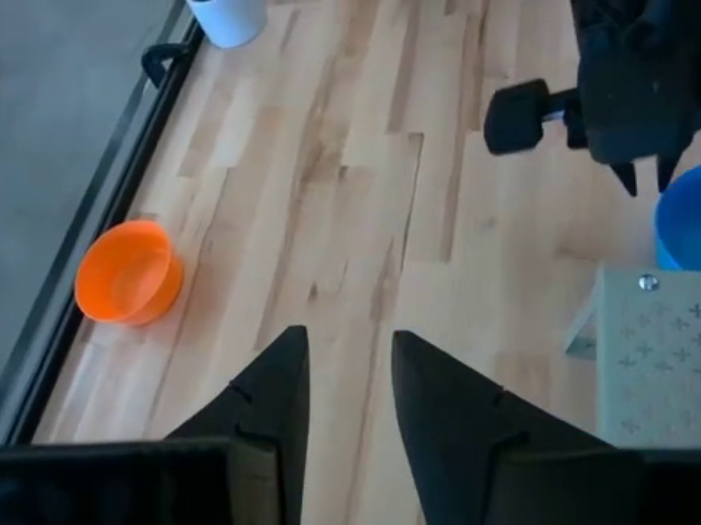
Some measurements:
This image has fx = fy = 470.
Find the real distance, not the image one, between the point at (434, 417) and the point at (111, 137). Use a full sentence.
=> In the real scene, the point at (434, 417) and the point at (111, 137) are separated by 235.1cm, point to point.
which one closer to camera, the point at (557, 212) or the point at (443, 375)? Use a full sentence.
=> Weighing the point at (557, 212) against the point at (443, 375) for camera distance, the nearer is the point at (443, 375).
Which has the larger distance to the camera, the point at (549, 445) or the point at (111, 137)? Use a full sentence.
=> Between the point at (549, 445) and the point at (111, 137), the one lying at greater depth is the point at (111, 137).
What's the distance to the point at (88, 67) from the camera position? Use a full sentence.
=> Measured from the camera, the point at (88, 67) is 238.0cm away.
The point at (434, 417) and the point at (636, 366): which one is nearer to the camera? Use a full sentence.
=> Comparing the point at (434, 417) with the point at (636, 366), the nearer to the camera is the point at (434, 417).
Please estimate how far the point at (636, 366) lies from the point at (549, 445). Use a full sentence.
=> The point at (636, 366) and the point at (549, 445) sit about 23.0cm from each other.
